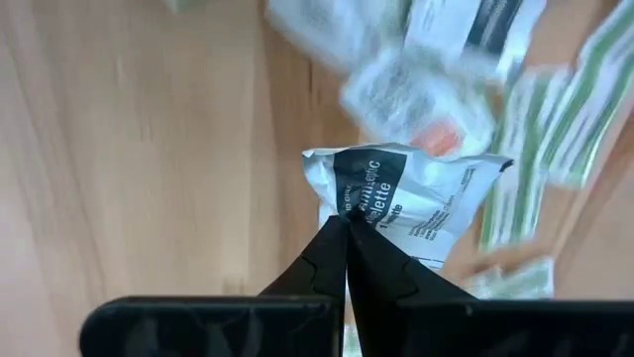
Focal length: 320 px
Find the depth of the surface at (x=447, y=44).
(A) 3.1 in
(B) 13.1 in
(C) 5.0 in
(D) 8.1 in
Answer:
(C) 5.0 in
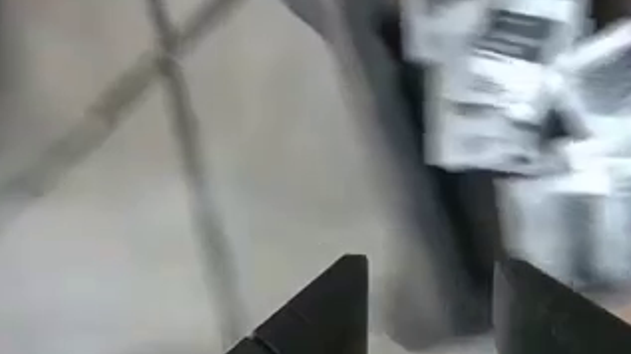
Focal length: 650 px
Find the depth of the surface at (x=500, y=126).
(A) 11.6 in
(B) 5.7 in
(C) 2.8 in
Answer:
(A) 11.6 in
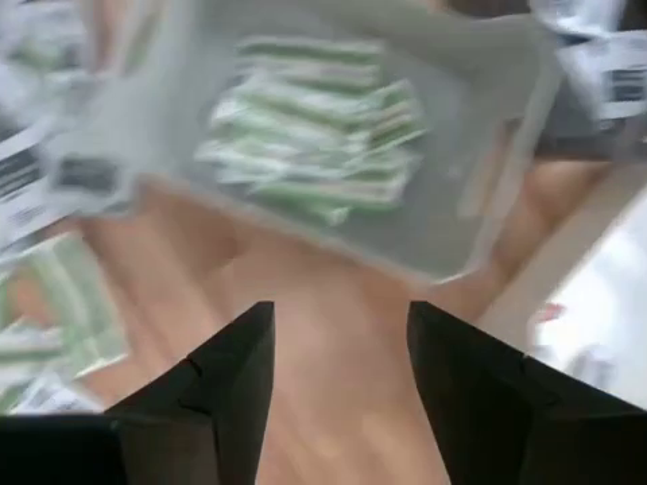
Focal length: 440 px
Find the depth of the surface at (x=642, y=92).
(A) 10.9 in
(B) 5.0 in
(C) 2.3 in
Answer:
(A) 10.9 in
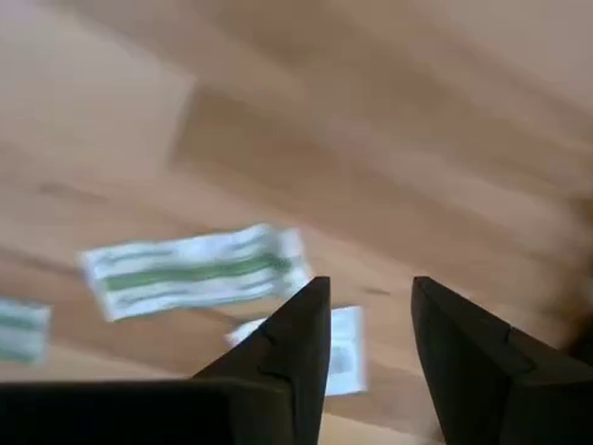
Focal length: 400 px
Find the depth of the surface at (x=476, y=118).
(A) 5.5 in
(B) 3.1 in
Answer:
(A) 5.5 in
